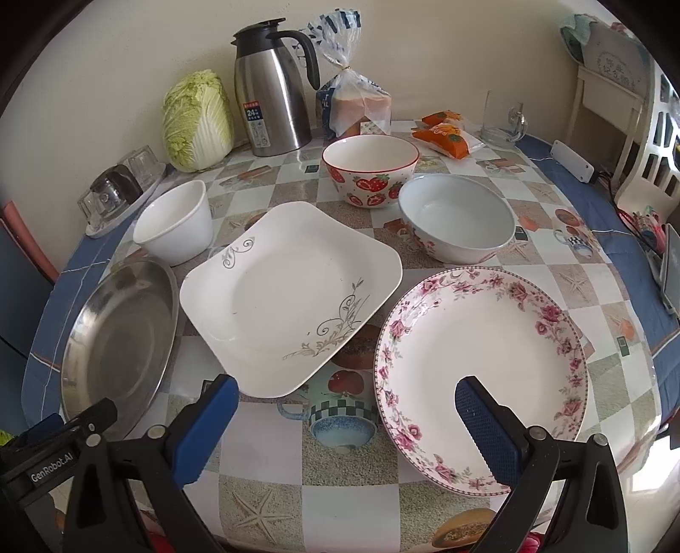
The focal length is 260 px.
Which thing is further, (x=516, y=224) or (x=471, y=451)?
(x=516, y=224)

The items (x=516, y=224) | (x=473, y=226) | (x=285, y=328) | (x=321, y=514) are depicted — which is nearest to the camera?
(x=321, y=514)

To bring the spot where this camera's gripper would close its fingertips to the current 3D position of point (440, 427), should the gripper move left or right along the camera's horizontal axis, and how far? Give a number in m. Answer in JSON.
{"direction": "right", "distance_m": 0.066}

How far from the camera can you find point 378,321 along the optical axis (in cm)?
21.7

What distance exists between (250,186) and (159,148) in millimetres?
432

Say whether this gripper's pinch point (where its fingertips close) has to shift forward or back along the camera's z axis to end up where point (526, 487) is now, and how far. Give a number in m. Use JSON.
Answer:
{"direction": "back", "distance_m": 0.089}

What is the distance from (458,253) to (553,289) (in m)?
0.139

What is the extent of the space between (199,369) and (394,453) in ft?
0.580

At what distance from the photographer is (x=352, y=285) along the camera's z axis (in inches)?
8.92

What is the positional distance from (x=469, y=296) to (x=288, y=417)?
17.8 centimetres

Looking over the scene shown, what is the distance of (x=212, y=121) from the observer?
1.149 feet

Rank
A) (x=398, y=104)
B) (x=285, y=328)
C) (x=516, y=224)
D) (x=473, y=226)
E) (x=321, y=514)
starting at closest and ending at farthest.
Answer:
(x=321, y=514), (x=285, y=328), (x=473, y=226), (x=516, y=224), (x=398, y=104)

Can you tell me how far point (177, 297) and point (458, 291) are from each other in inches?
10.10

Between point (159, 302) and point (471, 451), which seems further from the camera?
point (159, 302)

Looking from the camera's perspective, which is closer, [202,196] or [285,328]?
[285,328]

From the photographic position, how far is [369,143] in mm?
305

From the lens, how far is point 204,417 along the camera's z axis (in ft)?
0.238

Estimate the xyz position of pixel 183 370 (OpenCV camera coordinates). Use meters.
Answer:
(-0.150, 0.066, 0.204)

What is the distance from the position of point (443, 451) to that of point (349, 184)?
26.3 centimetres

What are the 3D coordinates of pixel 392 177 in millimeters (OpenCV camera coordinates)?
(50, -128, 248)

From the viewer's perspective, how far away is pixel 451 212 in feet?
0.823

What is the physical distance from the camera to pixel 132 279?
0.260m

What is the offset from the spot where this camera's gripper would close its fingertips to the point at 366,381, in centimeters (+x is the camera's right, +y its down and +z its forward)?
(1.5, 2.5, 5.9)

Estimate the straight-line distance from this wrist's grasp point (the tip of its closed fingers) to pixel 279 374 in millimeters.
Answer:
69

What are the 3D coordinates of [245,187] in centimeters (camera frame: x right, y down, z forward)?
(-15.7, -17.8, 36.3)

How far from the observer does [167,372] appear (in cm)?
20.4

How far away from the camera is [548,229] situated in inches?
10.36
